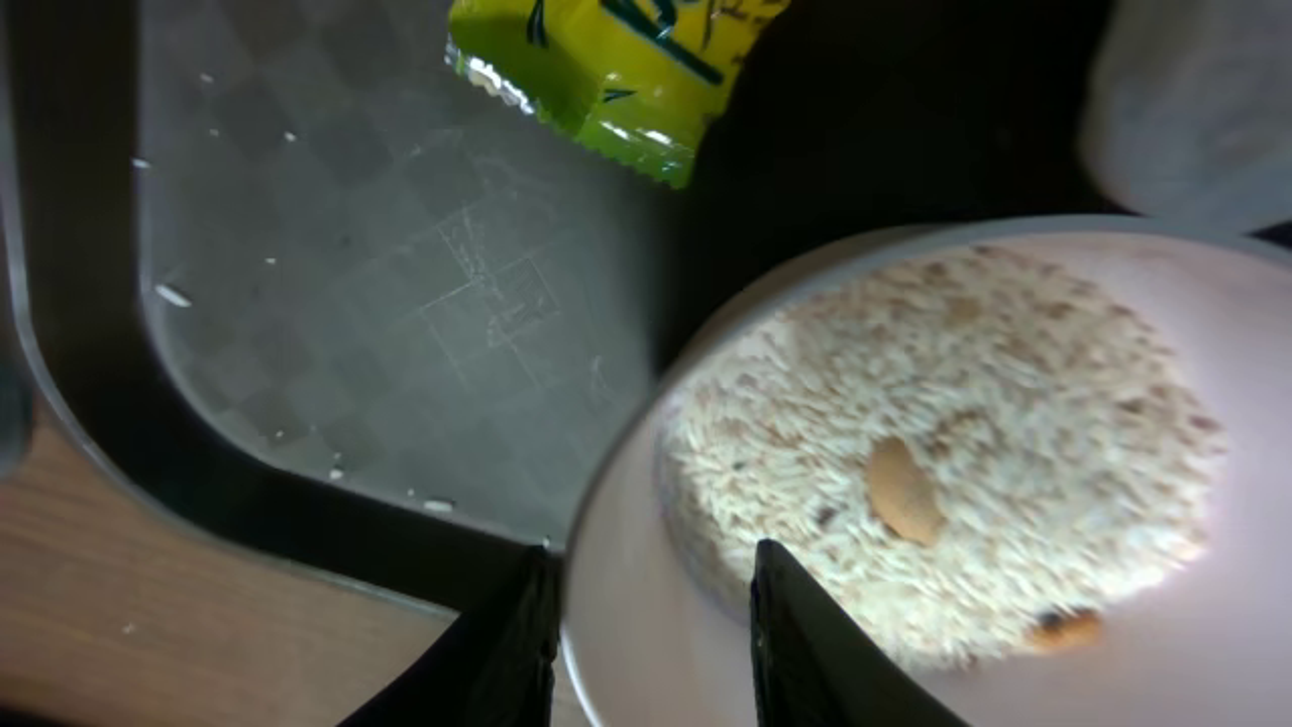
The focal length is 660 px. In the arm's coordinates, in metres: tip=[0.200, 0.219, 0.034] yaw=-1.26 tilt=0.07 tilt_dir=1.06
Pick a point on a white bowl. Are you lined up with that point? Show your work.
White bowl: at (1186, 665)
Going straight down, the gripper lands at: (648, 479)
Error right in the image ≈ 0.100 m
Error up in the image ≈ -0.029 m
Image right, in the arm's axes = (cos(yaw), sin(yaw)) = (cos(-1.26), sin(-1.26)) = (0.306, -0.952)
Image up, in the arm's axes = (-sin(yaw), cos(yaw)) = (0.952, 0.306)
Move = error right × image right + error up × image up = 0.100 × (0.306, -0.952) + (-0.029) × (0.952, 0.306) = (0.003, -0.104) m
New position = tip + move = (0.200, 0.219) + (0.003, -0.104) = (0.203, 0.115) m
Distance to move = √(0.003² + (-0.104)²) = 0.104 m
Lined up (within 0.02 m)? 0.104 ≥ 0.02, so no
